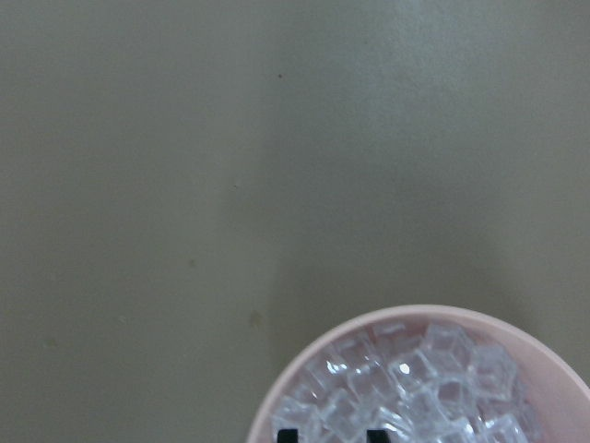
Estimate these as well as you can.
A string stretched from the spot at pixel (x=7, y=202) to the spot at pixel (x=169, y=173) would measure 13.5 centimetres.
By my estimate, the spot at pixel (x=437, y=71) is 34.3 centimetres from the camera.
From the viewpoint of this photo, the spot at pixel (x=7, y=202) is 34.7 centimetres away.
Relative to the camera, the spot at pixel (x=20, y=275) sits at a depth of 34.1 centimetres.
Relative to the camera, the spot at pixel (x=286, y=217) sits at a depth of 33.6 centimetres.
From the spot at pixel (x=286, y=217) to the spot at pixel (x=20, y=275) it is 21.8 centimetres.
